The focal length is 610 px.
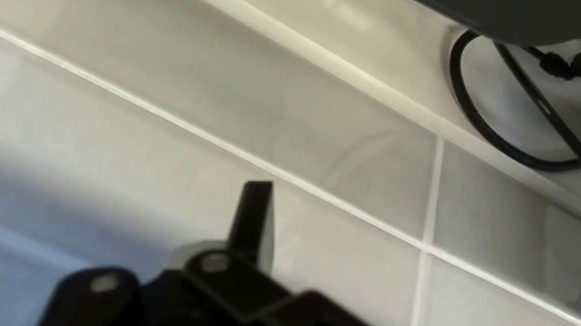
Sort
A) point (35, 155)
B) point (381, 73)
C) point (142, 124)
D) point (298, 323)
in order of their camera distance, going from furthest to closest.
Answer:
1. point (381, 73)
2. point (142, 124)
3. point (35, 155)
4. point (298, 323)

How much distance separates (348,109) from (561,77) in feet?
0.585

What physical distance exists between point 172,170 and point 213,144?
3.2 cm

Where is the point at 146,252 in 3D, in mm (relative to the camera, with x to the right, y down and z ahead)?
(-75, 46, 327)

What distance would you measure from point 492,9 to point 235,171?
0.617ft

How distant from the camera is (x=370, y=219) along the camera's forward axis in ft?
1.331

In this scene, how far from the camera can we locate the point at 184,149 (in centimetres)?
36.1

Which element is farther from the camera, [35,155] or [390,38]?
[390,38]

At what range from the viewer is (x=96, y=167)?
33.2cm

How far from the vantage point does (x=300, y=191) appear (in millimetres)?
388

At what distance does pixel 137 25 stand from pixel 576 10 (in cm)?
25.5

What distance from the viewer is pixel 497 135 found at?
47.3 cm

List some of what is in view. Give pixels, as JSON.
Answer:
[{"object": "power cord", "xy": [528, 160]}]

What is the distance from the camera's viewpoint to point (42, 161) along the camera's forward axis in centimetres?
32.0

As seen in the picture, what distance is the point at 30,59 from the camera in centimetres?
33.9

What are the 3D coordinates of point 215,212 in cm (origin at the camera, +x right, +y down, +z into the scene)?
(-4.2, 2.8, 35.4)

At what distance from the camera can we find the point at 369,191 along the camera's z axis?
414mm

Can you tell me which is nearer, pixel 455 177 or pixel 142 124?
pixel 142 124
